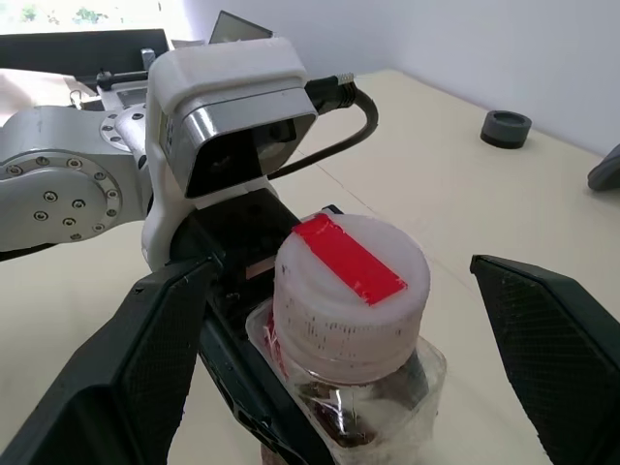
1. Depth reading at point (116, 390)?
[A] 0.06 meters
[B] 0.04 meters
[A]
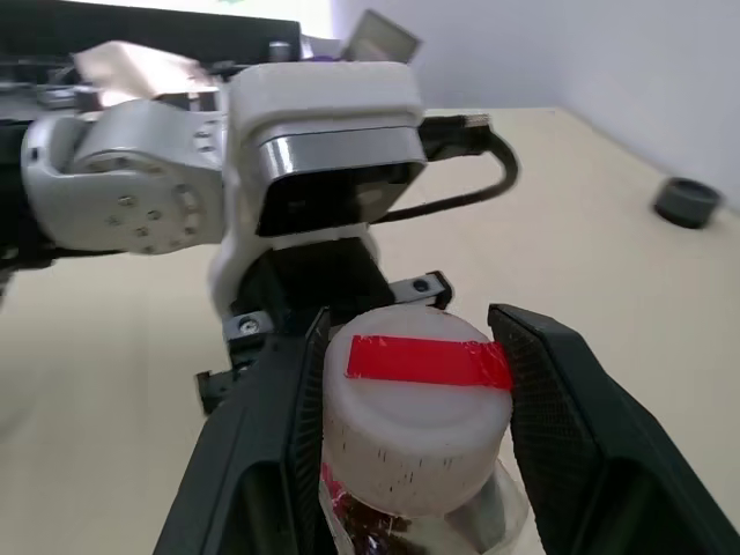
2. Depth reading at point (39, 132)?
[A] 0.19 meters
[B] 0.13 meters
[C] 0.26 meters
[A]
